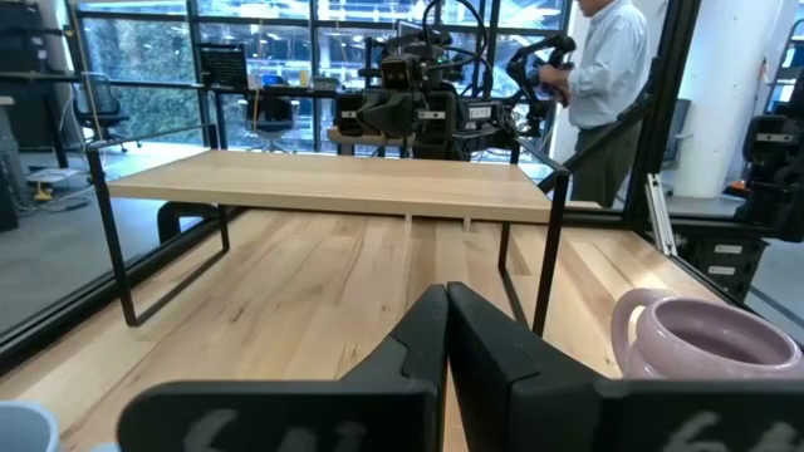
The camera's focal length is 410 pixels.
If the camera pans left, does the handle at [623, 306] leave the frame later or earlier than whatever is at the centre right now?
earlier
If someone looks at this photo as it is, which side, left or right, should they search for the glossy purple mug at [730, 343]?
right
